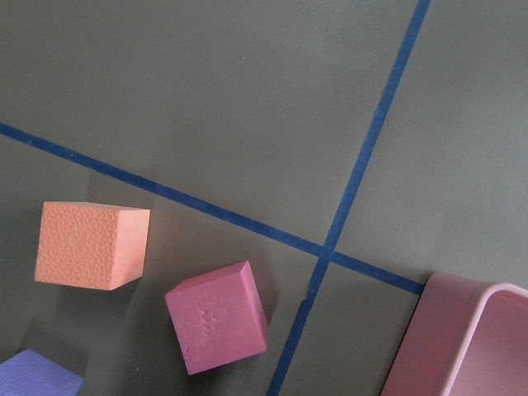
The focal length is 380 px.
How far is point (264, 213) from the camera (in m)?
0.34
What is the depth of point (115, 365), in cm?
34.4
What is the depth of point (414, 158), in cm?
33.0
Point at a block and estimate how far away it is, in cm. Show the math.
Position in the image: (92, 243)
Edges: (39, 239), (144, 252)
Apparent span = sqrt((144 - 39)^2 + (252 - 239)^2) = 106 px
Physical span ≈ 8.1 cm
Depth = focal length * physical span / apparent span = 380 * 8.1 / 106 = 29.0 cm
